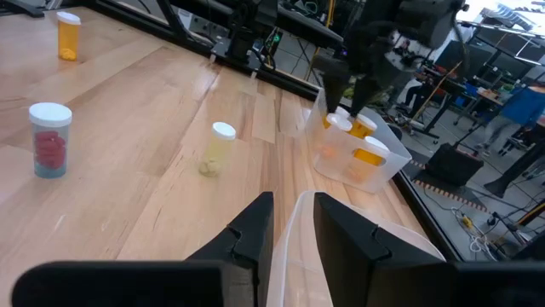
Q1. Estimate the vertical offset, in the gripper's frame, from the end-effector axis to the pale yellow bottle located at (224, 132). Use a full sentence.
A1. The gripper's vertical error to the pale yellow bottle located at (224, 132), expressed in its own frame, is 2.7 cm down.

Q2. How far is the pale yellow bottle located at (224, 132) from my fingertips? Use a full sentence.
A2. Measured from the fingertips, the pale yellow bottle located at (224, 132) is 20.5 cm away.

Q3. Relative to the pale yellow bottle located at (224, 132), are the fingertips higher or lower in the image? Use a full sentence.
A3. In the image, the fingertips appear lower than the pale yellow bottle located at (224, 132).

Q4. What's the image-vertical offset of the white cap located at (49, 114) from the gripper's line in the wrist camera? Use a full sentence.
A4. To bring the jaws onto the white cap located at (49, 114) vertically in the wrist view, the gripper should travel 1.0 cm up.

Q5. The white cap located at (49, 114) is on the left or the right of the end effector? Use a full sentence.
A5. Relative to my fingers, the white cap located at (49, 114) is on my left.

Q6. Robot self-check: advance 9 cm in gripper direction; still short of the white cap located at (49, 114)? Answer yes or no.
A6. Yes.

